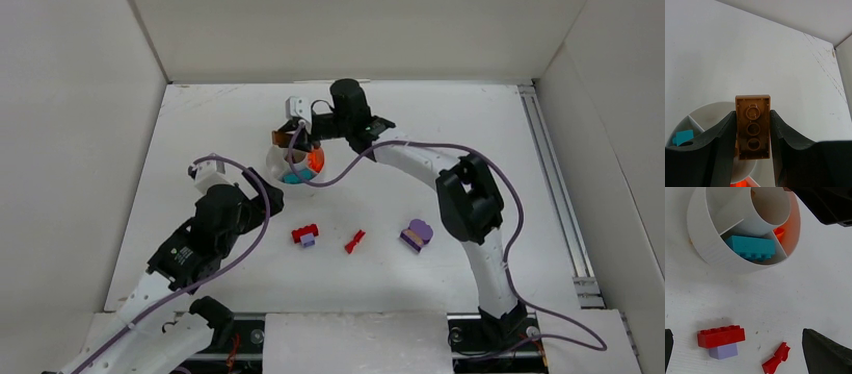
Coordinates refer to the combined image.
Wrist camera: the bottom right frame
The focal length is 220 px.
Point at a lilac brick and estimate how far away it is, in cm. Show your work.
Position in the image: (724, 352)
Endpoints: (709, 355), (737, 349)
Apparent size = √((737 − 709)² + (355 − 349)²) = 29 px
Actual size ≈ 4.3 cm
Distance = focal length × actual size ÷ apparent size = 220 × 4.3 ÷ 29 = 32.6 cm
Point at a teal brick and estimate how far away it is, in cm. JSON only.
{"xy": [751, 248], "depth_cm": 27.2}
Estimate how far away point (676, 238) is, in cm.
31.4
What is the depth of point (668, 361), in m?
0.144
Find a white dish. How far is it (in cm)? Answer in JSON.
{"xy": [703, 234], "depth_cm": 26.3}
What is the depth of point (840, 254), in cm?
52.1
